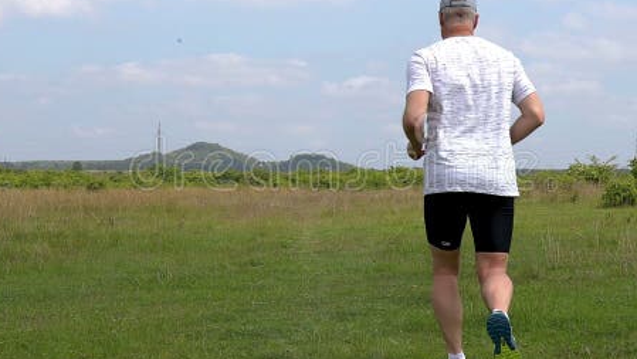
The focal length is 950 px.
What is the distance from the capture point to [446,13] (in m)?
5.02

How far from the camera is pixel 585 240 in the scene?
12178mm

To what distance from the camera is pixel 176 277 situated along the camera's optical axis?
10410 mm

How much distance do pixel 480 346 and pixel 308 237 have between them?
8813 mm

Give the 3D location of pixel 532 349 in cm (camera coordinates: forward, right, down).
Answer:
(596, 135, 107)

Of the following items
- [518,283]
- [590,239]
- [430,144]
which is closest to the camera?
[430,144]

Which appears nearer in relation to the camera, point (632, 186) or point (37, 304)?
point (37, 304)

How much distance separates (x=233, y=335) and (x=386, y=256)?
496cm

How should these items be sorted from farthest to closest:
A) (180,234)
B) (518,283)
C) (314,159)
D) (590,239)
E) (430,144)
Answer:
1. (314,159)
2. (180,234)
3. (590,239)
4. (518,283)
5. (430,144)

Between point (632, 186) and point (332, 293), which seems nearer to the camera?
point (332, 293)

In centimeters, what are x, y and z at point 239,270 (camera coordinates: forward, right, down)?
(1089, -91, 104)

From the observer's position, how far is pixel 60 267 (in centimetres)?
1151

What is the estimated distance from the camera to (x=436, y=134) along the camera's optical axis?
488 centimetres

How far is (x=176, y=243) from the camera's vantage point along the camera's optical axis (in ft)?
45.6

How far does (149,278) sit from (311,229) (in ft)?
21.1

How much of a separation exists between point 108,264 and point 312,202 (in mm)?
13759

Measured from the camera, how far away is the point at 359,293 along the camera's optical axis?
8.85 meters

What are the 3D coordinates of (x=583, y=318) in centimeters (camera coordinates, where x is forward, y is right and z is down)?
(683, 192, 101)

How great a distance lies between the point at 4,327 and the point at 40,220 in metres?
10.1

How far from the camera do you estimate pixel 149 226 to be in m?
16.7

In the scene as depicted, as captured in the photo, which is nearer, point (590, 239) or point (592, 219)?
point (590, 239)

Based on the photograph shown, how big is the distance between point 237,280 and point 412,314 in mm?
3016

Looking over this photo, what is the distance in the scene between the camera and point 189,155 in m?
57.6
